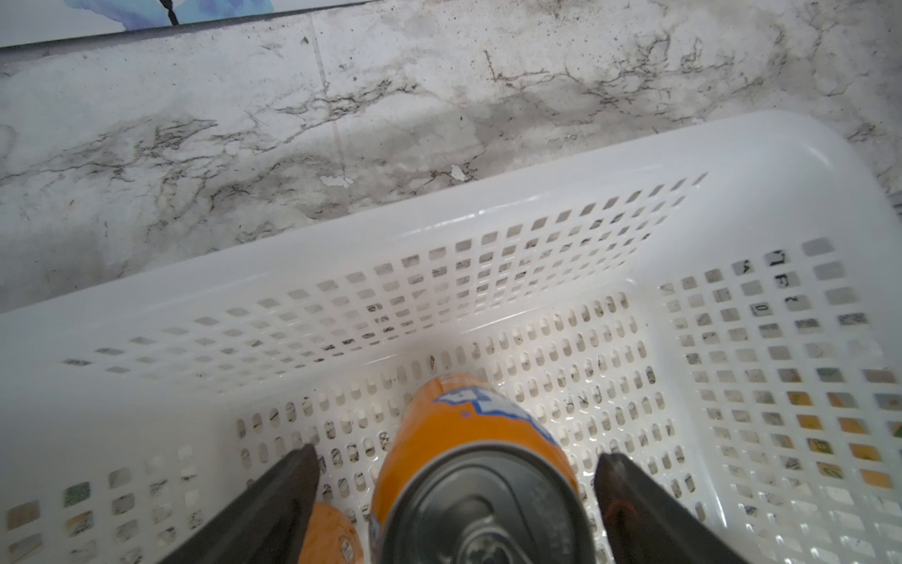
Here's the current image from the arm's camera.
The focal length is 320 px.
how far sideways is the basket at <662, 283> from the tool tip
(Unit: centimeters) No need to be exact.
right by 13
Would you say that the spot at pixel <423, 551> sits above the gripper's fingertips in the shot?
no
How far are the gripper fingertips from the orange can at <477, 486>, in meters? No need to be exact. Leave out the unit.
0.02
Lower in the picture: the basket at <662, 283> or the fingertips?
the fingertips
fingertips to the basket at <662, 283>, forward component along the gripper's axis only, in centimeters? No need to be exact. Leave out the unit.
11
